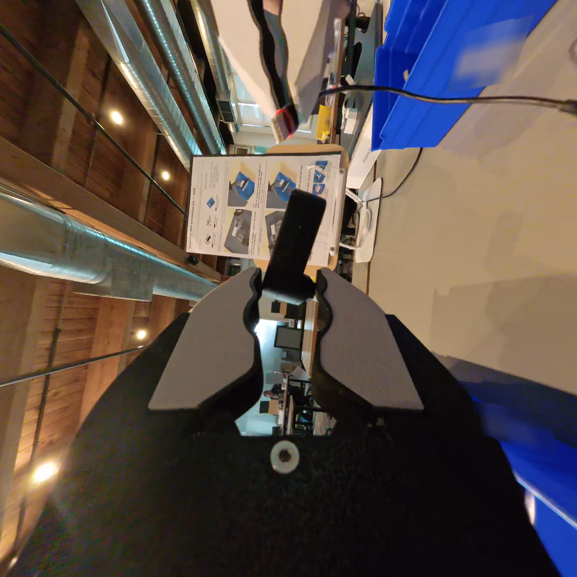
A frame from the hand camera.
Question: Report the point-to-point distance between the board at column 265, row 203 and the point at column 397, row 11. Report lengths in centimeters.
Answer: They're about 42.4 cm apart.

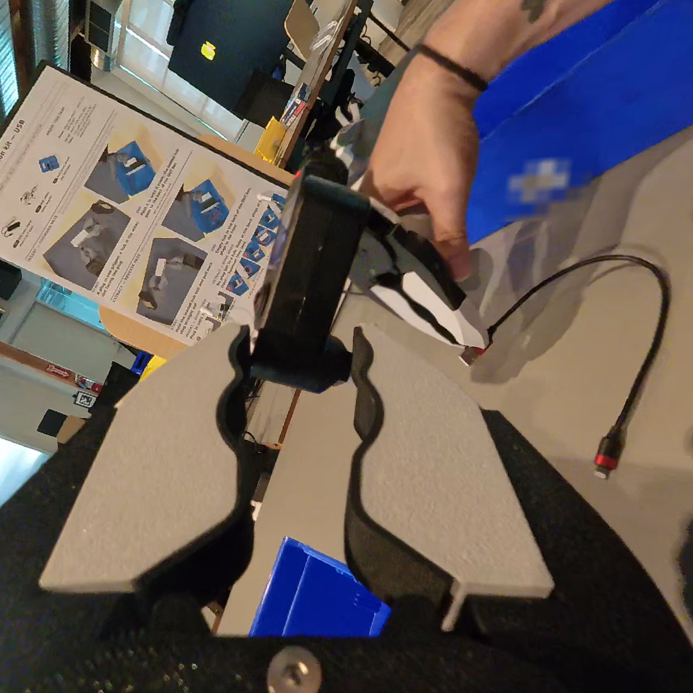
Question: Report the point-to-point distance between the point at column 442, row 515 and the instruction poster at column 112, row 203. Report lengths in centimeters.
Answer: They're about 69.9 cm apart.

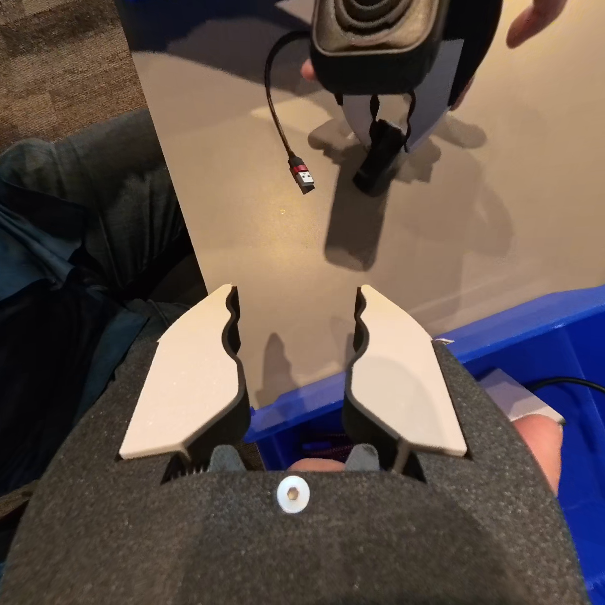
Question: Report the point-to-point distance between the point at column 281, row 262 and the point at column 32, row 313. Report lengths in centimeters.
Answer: They're about 29.9 cm apart.

